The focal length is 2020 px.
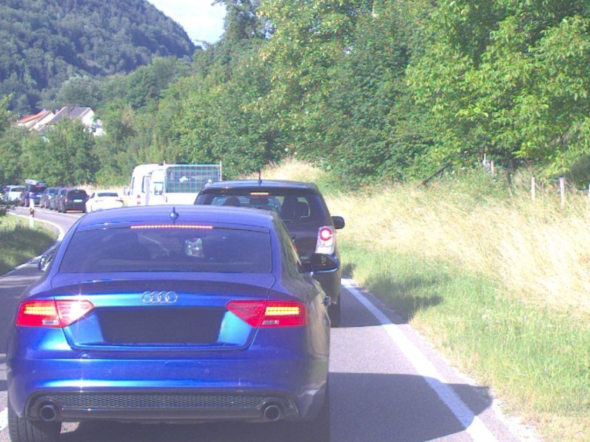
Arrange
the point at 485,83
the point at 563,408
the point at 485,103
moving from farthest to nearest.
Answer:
the point at 485,103, the point at 485,83, the point at 563,408

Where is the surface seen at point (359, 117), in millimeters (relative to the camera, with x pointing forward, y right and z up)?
(71750, 2299, 3676)

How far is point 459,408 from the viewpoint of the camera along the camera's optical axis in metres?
13.9

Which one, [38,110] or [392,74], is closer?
[38,110]

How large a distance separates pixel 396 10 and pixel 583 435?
59034 mm

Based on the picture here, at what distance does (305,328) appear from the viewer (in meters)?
10.7

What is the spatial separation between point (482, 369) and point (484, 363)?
6cm

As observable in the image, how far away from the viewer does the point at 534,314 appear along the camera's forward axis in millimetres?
21198

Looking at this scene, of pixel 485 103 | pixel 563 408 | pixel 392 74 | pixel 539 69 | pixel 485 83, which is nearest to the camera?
pixel 563 408

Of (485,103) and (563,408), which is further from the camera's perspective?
(485,103)

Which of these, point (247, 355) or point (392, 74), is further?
point (392, 74)

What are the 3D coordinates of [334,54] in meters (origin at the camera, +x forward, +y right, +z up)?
(75.39, 1.48, 6.19)

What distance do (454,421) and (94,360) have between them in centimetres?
347

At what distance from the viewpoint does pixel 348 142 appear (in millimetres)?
78723

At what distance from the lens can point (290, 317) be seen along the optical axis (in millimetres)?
10643

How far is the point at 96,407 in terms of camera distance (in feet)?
34.5

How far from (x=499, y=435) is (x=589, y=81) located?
99.6 ft

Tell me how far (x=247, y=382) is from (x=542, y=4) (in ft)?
109

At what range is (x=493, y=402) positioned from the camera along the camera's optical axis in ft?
47.0

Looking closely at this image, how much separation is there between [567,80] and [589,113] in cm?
127

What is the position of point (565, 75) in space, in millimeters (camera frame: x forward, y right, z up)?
(41478, 5561, 2974)

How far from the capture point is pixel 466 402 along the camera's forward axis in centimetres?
1425

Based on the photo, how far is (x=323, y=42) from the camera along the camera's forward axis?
75.9 metres
